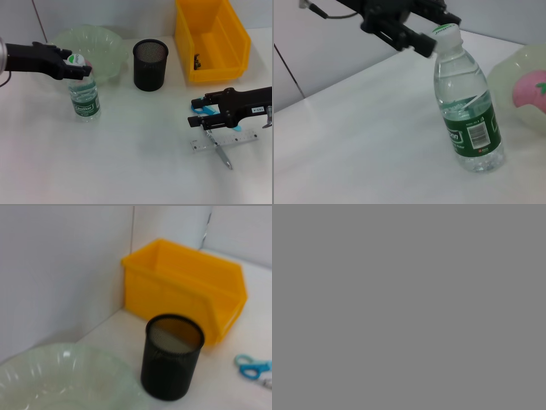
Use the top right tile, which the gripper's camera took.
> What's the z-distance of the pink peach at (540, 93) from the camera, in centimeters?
43.8 cm.
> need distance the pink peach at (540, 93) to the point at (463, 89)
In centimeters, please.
13.1 cm.
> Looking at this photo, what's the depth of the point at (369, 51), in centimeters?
89.0 cm.
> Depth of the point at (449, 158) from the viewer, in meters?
0.463 m.
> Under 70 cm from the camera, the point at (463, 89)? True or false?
True.
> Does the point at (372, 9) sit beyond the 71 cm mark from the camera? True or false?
False.
